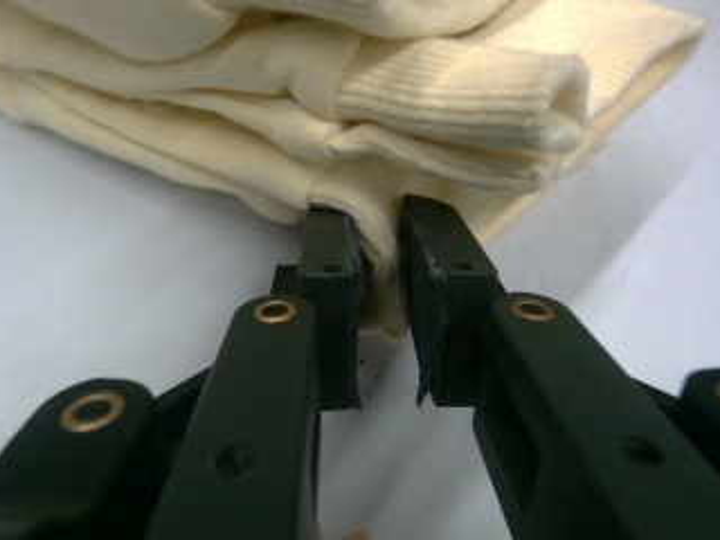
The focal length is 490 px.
> What's the z-distance of the spot at 462,106 from the camera in cm? Answer in JSON.
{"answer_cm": 7.3}
> Is the spot at 507,460 at a shallower depth than the spot at 25,390? Answer in JSON.
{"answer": true}
> Which one is deeper in the image, the spot at 475,41 or the spot at 597,302? Answer in JSON.
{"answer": "spot at 597,302"}
> From where this photo was taken, how far away is the spot at 426,466 in cm? Answer in JSON.
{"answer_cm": 9.9}
> What depth does the camera see the spot at 700,424 at in cm? Answer in JSON.
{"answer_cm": 5.6}
